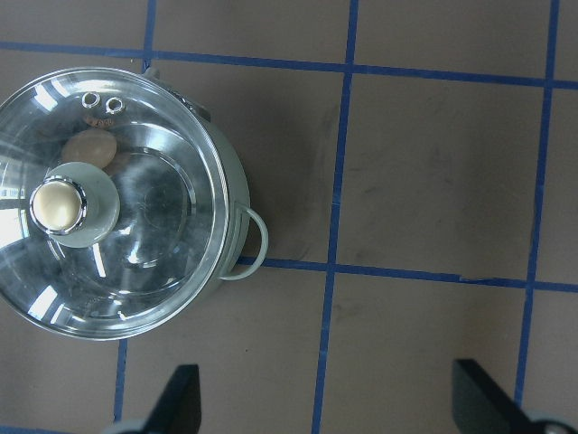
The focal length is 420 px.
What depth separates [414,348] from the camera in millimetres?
497

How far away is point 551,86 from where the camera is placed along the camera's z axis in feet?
1.592

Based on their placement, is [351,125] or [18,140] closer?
[18,140]

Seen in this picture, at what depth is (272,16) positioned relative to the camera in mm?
493

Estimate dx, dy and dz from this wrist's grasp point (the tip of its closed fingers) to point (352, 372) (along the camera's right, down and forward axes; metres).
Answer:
(0.059, 0.130, 0.340)

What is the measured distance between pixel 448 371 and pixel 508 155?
10.44 inches

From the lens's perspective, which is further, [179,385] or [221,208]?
[221,208]

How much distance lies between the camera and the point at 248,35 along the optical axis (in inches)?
19.45

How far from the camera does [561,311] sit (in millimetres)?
490

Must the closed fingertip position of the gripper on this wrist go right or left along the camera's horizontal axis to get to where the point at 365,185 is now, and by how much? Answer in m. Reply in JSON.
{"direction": "right", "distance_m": 0.073}

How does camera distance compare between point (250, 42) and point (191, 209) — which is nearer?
point (191, 209)

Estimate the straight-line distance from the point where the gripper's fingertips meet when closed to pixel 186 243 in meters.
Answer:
0.263

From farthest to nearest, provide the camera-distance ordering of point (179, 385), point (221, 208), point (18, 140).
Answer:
point (18, 140)
point (221, 208)
point (179, 385)

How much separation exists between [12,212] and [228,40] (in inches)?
11.67

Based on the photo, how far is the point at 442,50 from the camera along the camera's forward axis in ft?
1.599

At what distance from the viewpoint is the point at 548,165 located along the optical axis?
1.598 ft

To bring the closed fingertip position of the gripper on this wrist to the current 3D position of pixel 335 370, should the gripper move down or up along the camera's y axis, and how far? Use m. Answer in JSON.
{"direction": "down", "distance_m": 0.127}

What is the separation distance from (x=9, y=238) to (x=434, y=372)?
47.7 centimetres

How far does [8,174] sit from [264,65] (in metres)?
0.291

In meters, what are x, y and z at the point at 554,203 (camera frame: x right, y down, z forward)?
(0.305, -0.012, 0.488)

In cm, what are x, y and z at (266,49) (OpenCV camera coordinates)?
(-3.3, -19.5, 49.4)

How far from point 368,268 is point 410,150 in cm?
14.7

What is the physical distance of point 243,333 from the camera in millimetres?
503

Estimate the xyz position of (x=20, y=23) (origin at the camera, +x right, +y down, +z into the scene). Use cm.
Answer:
(-33.3, -23.2, 50.3)

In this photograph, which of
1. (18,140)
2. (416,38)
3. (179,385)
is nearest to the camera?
(179,385)

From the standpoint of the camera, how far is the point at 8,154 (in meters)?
0.390

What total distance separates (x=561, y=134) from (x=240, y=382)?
18.92 inches
